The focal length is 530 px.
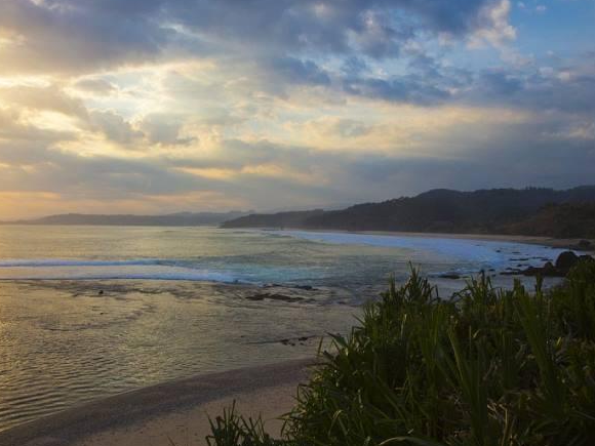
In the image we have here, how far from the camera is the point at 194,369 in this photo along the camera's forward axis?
11488 millimetres

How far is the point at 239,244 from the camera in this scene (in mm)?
74948

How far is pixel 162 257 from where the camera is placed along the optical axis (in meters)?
49.0

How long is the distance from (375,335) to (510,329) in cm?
91

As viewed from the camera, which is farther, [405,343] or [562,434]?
[405,343]

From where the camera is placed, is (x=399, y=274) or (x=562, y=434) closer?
(x=562, y=434)

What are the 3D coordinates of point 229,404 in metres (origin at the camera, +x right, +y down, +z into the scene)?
(-1.13, 3.01, 8.72)

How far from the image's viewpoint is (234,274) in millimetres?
34657

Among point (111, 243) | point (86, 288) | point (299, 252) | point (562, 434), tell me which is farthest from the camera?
point (111, 243)

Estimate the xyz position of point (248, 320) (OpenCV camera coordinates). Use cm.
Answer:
(-167, 332, 1790)

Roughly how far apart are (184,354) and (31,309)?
979 cm

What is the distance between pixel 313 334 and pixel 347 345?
490 inches

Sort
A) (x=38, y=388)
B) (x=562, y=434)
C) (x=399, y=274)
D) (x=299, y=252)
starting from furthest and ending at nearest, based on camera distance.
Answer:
(x=299, y=252) > (x=399, y=274) > (x=38, y=388) > (x=562, y=434)

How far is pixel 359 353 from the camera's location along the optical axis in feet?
11.7

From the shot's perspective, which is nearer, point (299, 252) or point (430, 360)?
point (430, 360)

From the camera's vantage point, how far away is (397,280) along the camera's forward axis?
1080 inches

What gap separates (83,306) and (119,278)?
37.6 feet

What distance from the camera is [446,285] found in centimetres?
2732

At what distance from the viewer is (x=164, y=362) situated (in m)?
12.0

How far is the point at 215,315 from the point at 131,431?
37.5 ft

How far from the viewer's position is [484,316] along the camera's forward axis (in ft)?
12.3

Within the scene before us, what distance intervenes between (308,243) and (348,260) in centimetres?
3263

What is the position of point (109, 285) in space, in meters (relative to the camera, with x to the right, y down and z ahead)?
(-10.15, 3.39, 27.96)
